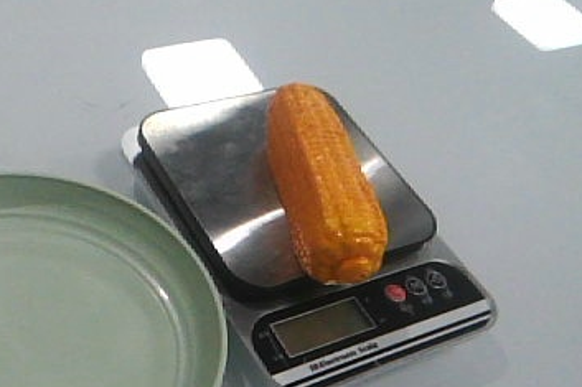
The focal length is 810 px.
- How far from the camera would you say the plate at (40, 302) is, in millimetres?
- The camera is 415 mm from the plate at (40, 302).
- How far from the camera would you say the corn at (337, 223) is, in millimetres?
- The camera is 388 mm from the corn at (337, 223).
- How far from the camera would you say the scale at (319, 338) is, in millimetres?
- The camera is 410 mm from the scale at (319, 338).
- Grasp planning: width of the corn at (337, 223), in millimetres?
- Approximately 44 mm.
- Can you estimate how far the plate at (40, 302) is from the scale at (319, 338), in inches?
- Best guess: 5.7 in.
